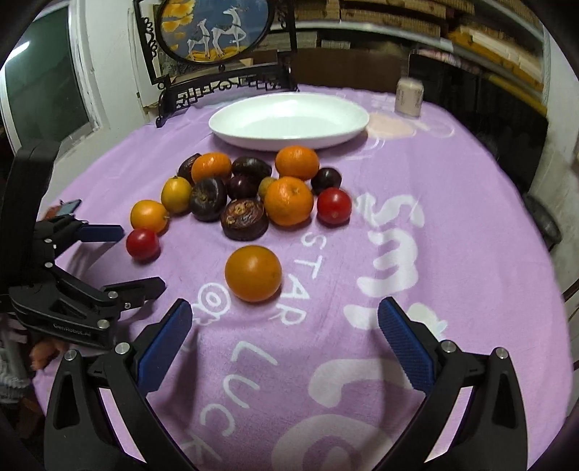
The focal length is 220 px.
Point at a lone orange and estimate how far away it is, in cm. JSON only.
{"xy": [253, 273], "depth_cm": 12.8}
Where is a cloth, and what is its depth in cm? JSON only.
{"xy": [394, 232], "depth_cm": 17.1}
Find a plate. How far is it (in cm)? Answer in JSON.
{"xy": [289, 120], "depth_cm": 35.4}
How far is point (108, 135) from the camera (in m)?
0.921
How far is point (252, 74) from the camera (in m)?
0.481
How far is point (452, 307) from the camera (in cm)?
12.1
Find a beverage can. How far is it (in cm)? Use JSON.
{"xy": [408, 97], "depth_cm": 36.8}
